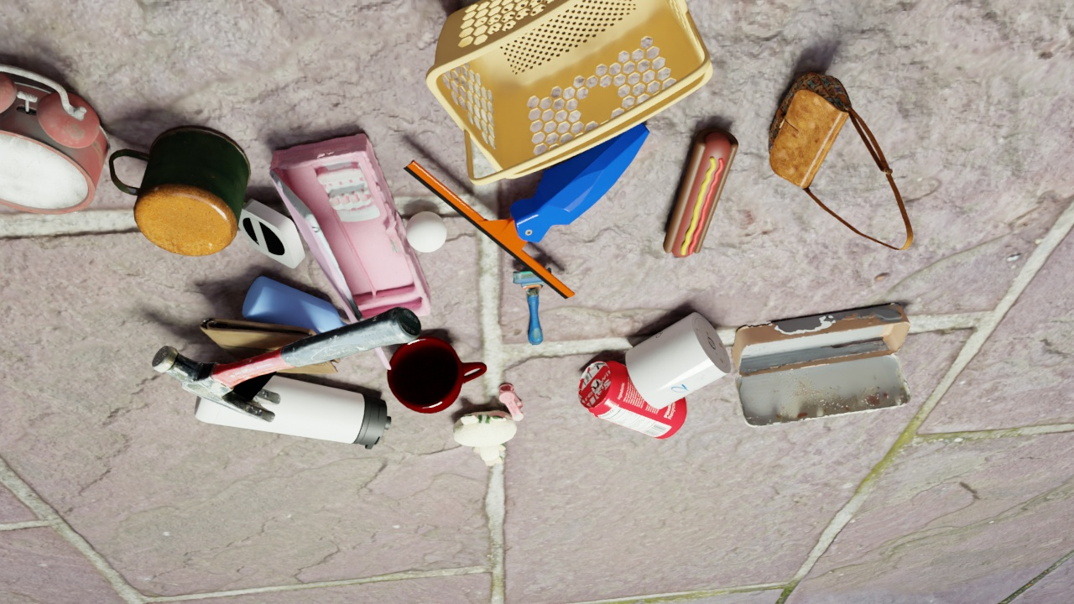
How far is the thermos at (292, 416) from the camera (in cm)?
95.5
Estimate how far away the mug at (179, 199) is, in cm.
66.2
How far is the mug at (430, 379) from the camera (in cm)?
92.5
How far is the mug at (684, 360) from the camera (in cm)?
95.4
